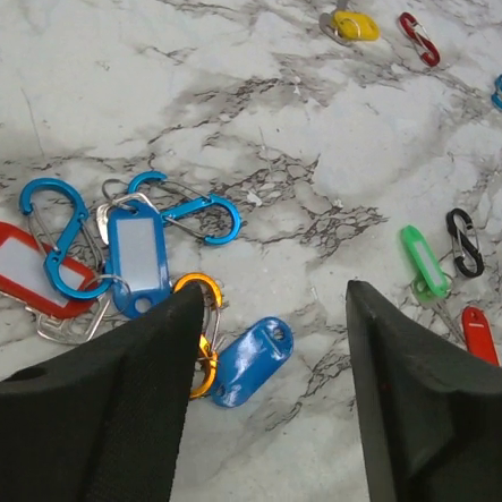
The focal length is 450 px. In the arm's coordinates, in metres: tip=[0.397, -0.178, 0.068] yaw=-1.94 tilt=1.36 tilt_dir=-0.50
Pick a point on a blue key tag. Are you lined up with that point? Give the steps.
Blue key tag: at (255, 355)
Spot straight below the gripper: (211, 326)
Error right in the image ≈ 0.020 m
Error up in the image ≈ -0.010 m
Image right, in the arm's axes = (cos(yaw), sin(yaw)) = (cos(-1.94), sin(-1.94)) = (-0.361, -0.933)
Image up, in the arm's axes = (-sin(yaw), cos(yaw)) = (0.933, -0.361)
Move = error right * image right + error up * image up = 0.020 * (-0.361, -0.933) + (-0.010) * (0.933, -0.361) = (-0.017, -0.015) m
Target = tip + move = (0.397, -0.178) + (-0.017, -0.015) = (0.380, -0.193) m
Distance to move = sqrt((-0.017)^2 + (-0.015)^2) = 0.023 m
Lined up (within 0.02 m)? 0.023 >= 0.02, so no
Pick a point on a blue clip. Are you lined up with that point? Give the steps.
Blue clip: at (47, 184)
Spot straight below the gripper: (211, 326)
Error right in the image ≈ -0.074 m
Error up in the image ≈ 0.045 m
Image right, in the arm's axes = (cos(yaw), sin(yaw)) = (cos(-1.94), sin(-1.94)) = (-0.361, -0.933)
Image up, in the arm's axes = (-sin(yaw), cos(yaw)) = (0.933, -0.361)
Move = error right * image right + error up * image up = -0.074 * (-0.361, -0.933) + 0.045 * (0.933, -0.361) = (0.069, 0.053) m
Target = tip + move = (0.397, -0.178) + (0.069, 0.053) = (0.466, -0.125) m
Distance to move = sqrt(0.069^2 + 0.053^2) = 0.087 m
Lined up (within 0.02 m)? 0.087 >= 0.02, so no
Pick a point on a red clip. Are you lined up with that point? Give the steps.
Red clip: at (407, 19)
Spot straight below the gripper: (211, 326)
Error right in the image ≈ 0.149 m
Error up in the image ≈ 0.277 m
Image right, in the arm's axes = (cos(yaw), sin(yaw)) = (cos(-1.94), sin(-1.94)) = (-0.361, -0.933)
Image up, in the arm's axes = (-sin(yaw), cos(yaw)) = (0.933, -0.361)
Move = error right * image right + error up * image up = 0.149 * (-0.361, -0.933) + 0.277 * (0.933, -0.361) = (0.205, -0.239) m
Target = tip + move = (0.397, -0.178) + (0.205, -0.239) = (0.602, -0.417) m
Distance to move = sqrt(0.205^2 + (-0.239)^2) = 0.315 m
Lined up (within 0.02 m)? 0.315 >= 0.02, so no
